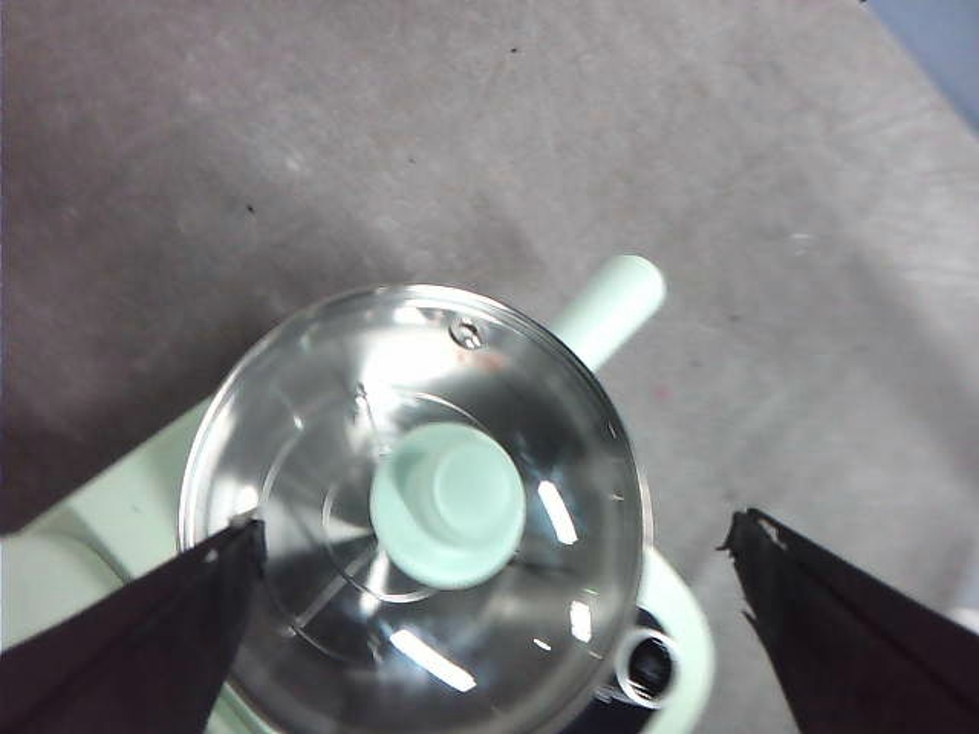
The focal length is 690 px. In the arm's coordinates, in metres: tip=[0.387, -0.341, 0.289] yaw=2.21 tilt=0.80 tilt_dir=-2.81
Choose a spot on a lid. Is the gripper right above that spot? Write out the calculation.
Lid: at (378, 646)
Spot straight below the gripper: (413, 584)
Error right in the image ≈ -0.003 m
Error up in the image ≈ -0.015 m
Image right, in the arm's axes = (cos(yaw), sin(yaw)) = (cos(2.21), sin(2.21)) = (-0.597, 0.803)
Image up, in the arm's axes = (-sin(yaw), cos(yaw)) = (-0.803, -0.597)
Move = error right × image right + error up × image up = -0.003 × (-0.597, 0.803) + (-0.015) × (-0.803, -0.597) = (0.014, 0.007) m
Goal = tip + move = (0.387, -0.341) + (0.014, 0.007) = (0.401, -0.334) m
Length of the move = √(0.014² + 0.007²) = 0.016 m
Lined up (within 0.02 m)? 0.016 < 0.02, so yes
